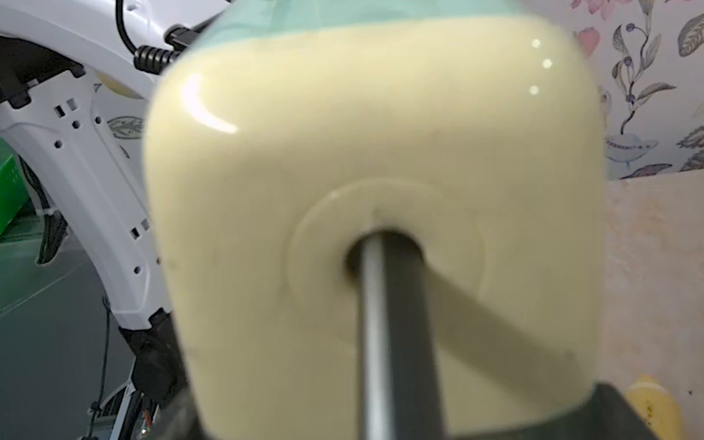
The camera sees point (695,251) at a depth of 0.691 m.
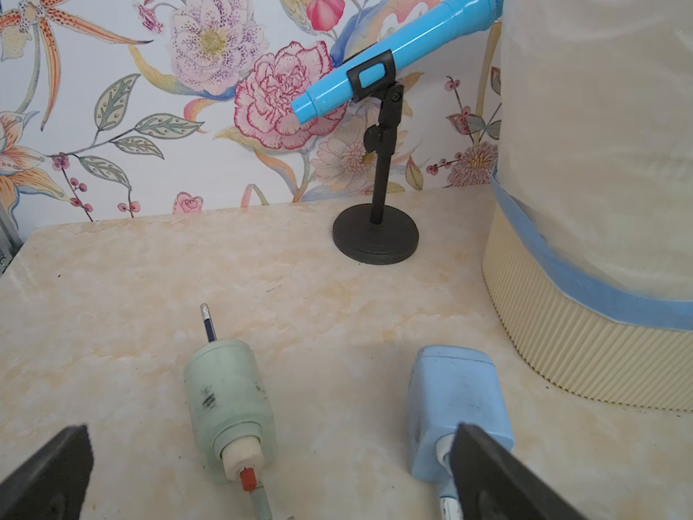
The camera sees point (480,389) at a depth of 0.276 m.
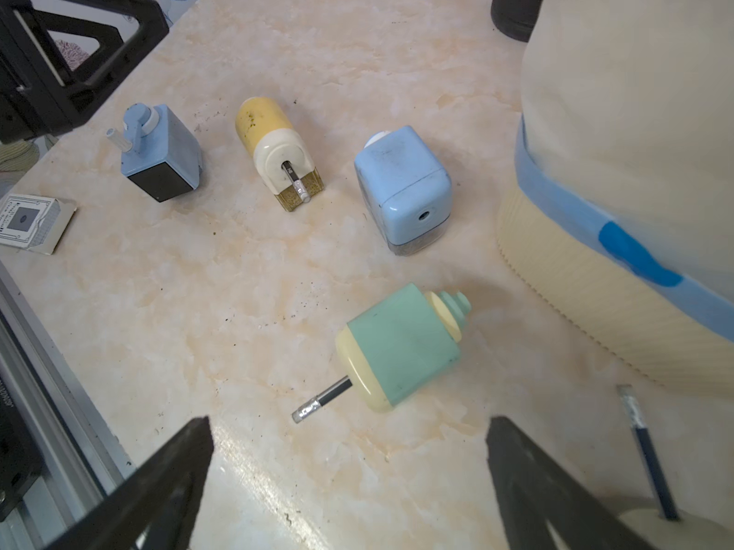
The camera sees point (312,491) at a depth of 0.239 m.
